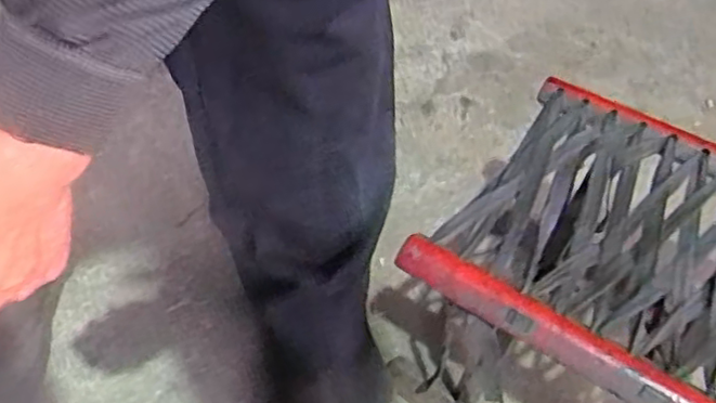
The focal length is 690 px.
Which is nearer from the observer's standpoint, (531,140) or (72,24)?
(72,24)

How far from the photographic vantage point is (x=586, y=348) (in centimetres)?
48.7

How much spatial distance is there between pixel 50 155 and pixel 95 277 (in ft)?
1.77

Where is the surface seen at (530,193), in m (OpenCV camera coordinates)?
(0.147, -0.007, 0.600)

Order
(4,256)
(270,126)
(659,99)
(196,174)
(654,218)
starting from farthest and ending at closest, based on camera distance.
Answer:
(659,99)
(196,174)
(654,218)
(270,126)
(4,256)

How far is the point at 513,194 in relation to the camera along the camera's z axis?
0.60 meters

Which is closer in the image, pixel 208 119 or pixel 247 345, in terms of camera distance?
pixel 208 119

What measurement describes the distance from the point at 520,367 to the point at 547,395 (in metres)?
0.04

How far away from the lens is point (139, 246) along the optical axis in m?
0.84

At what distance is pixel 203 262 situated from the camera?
82.2cm

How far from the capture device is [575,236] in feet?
1.90

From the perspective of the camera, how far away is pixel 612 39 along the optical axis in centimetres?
116.5

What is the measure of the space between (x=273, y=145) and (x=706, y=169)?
0.38 metres

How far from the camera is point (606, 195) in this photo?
1.997ft

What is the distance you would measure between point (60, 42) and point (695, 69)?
3.451ft

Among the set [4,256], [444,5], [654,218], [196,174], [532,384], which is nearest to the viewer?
[4,256]

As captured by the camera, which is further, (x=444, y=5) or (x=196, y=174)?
(x=444, y=5)

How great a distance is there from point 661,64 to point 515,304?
29.84 inches

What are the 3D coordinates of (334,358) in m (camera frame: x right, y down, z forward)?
(-0.023, 0.145, 0.638)

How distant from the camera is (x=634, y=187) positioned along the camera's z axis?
0.61 meters

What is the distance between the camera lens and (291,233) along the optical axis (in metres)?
0.62

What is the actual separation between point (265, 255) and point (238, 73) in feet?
0.66

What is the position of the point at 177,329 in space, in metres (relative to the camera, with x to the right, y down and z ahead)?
(-0.202, 0.143, 0.761)
